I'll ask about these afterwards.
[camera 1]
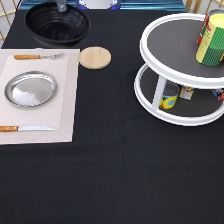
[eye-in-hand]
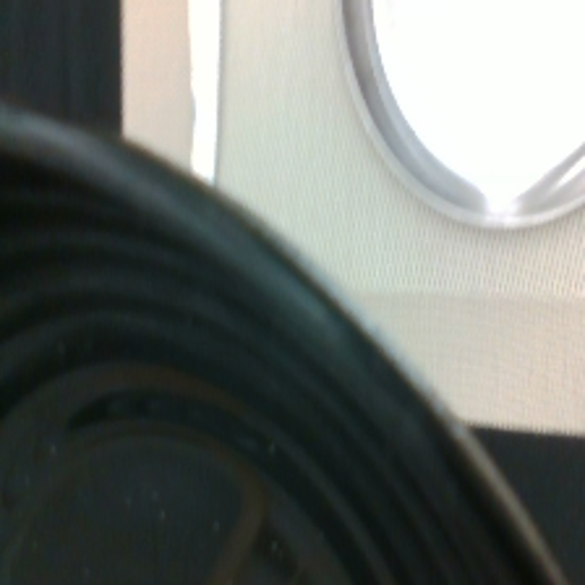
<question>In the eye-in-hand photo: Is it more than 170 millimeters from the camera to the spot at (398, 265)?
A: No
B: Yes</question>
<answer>B</answer>
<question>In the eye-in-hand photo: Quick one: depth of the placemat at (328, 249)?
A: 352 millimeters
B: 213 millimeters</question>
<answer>A</answer>
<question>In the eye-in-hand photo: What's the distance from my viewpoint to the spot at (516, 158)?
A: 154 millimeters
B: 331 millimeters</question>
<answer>B</answer>
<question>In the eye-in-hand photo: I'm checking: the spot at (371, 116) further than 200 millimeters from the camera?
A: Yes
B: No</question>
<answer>A</answer>
